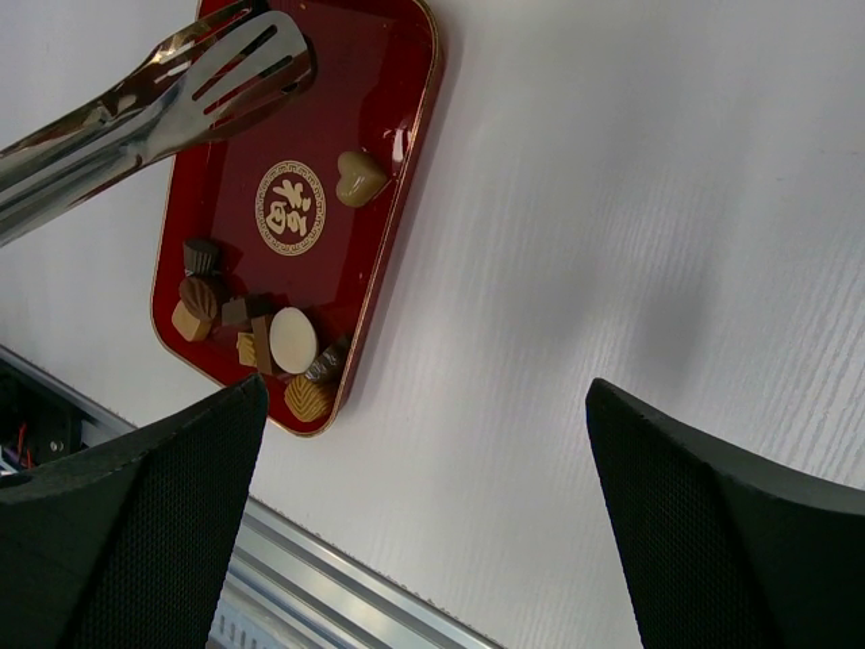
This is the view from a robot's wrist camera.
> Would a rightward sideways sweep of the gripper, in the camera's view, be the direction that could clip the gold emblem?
no
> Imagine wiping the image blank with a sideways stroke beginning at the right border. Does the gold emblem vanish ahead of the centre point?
no
